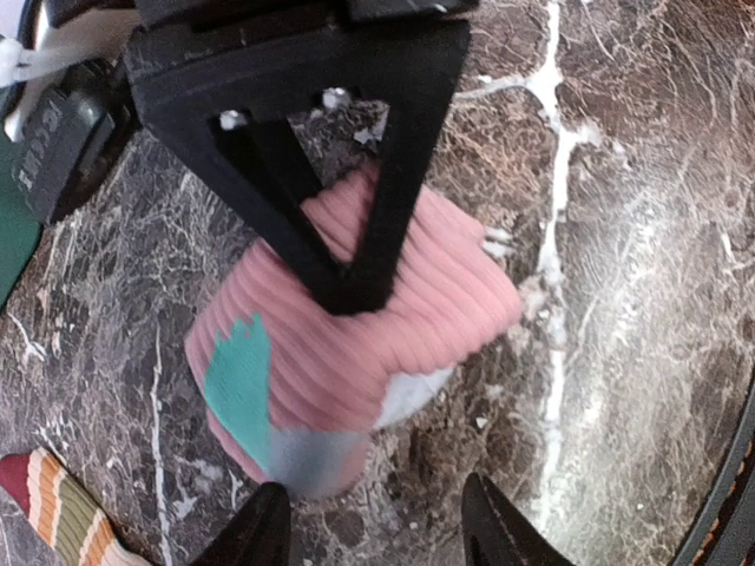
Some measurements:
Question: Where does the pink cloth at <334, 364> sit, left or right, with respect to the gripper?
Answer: Left

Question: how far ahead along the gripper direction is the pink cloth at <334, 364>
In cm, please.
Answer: 1.8 cm

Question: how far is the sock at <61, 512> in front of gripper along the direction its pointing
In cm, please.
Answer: 4.0 cm

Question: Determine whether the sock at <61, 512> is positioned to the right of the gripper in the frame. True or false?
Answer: False

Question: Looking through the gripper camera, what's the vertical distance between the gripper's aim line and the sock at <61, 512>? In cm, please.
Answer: Down by 11.9 cm

